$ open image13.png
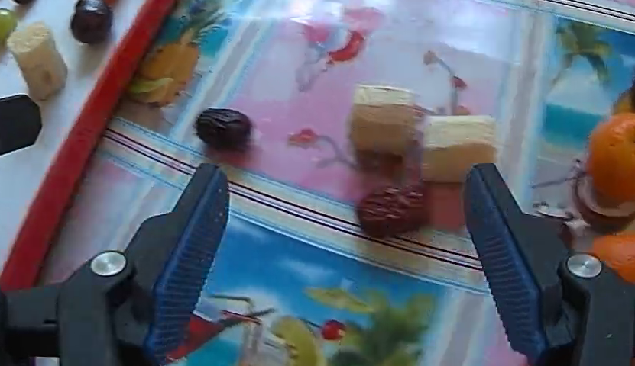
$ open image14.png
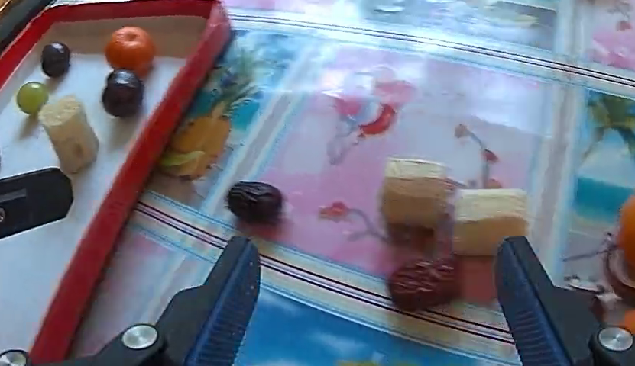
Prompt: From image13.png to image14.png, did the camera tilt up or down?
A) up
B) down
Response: A)

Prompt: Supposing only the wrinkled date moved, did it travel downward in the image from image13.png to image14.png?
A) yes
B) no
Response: A)

